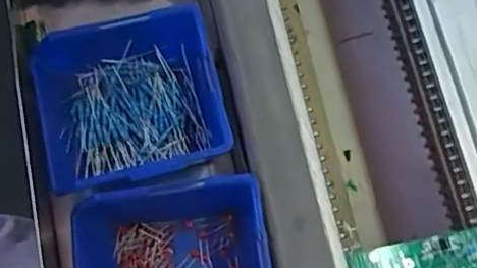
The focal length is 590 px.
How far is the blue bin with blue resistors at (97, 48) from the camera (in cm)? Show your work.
Endpoints: (39, 118), (218, 80)
Physical span ≈ 13.6 cm
Span in the image = √((218 − 39)² + (118 − 80)²) = 183 px
Distance = focal length × physical span ÷ span in the image = 590 × 13.6 ÷ 183 = 43.8 cm
